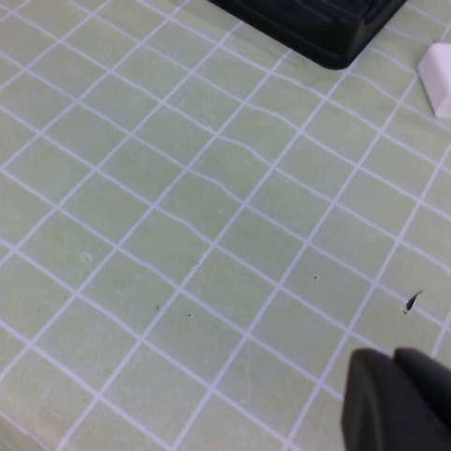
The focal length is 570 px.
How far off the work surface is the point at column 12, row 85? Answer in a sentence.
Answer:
Relative to the work surface, the height of the point at column 12, row 85 is 0.00 metres.
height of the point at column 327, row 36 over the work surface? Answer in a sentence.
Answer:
The point at column 327, row 36 is 0.02 metres above the work surface.
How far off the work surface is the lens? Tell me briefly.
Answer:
The camera is 0.31 metres above the work surface.
